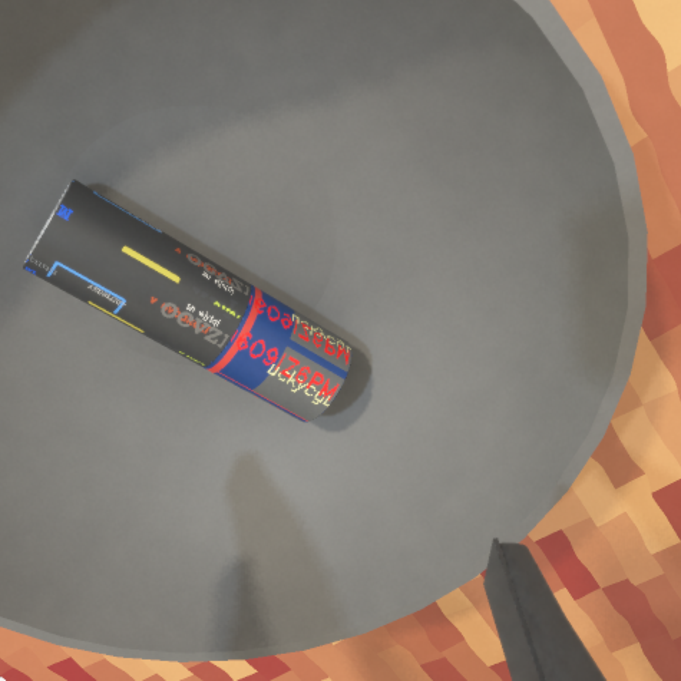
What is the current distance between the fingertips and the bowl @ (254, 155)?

91 millimetres

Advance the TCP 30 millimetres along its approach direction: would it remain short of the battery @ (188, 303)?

yes

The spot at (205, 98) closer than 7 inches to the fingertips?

yes

